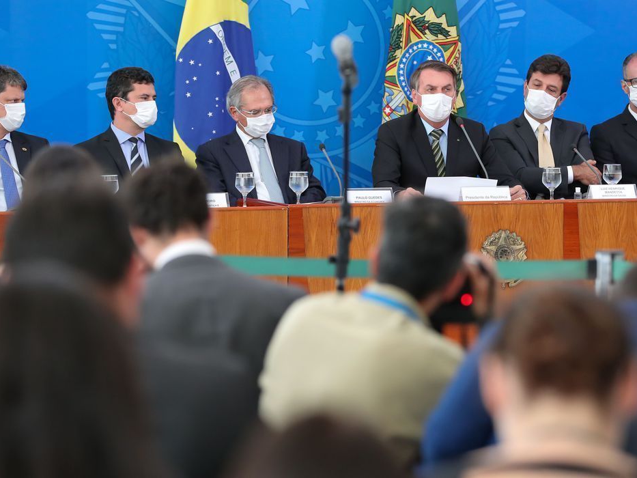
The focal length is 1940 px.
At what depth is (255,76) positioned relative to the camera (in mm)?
11079

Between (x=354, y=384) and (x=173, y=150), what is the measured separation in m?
7.74

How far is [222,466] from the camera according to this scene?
293 centimetres

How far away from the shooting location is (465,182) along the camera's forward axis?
9.08 metres

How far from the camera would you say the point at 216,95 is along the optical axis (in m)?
12.3

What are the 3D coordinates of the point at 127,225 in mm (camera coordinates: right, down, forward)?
(-251, -18, 2547)

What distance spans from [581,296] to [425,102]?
877 centimetres

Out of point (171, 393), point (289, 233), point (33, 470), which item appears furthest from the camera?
point (289, 233)

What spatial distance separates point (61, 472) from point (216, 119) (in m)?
10.9

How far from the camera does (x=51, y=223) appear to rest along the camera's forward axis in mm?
2504

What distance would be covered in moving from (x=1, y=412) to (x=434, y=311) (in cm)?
318

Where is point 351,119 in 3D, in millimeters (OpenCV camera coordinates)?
(230, -818, 13304)

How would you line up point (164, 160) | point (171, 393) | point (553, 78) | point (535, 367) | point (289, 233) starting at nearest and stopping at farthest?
point (535, 367) → point (171, 393) → point (164, 160) → point (289, 233) → point (553, 78)

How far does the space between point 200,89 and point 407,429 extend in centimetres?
900

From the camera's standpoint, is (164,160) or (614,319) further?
(164,160)

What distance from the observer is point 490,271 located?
4.45 meters

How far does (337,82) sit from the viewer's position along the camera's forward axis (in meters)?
13.2

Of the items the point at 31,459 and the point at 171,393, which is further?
the point at 171,393

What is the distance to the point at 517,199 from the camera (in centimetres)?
895

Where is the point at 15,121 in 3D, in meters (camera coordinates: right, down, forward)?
(-1.62, -0.63, 10.38)

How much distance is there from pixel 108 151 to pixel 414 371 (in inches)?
286

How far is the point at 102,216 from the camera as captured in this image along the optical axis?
2504 mm

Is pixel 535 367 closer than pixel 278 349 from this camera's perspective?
Yes
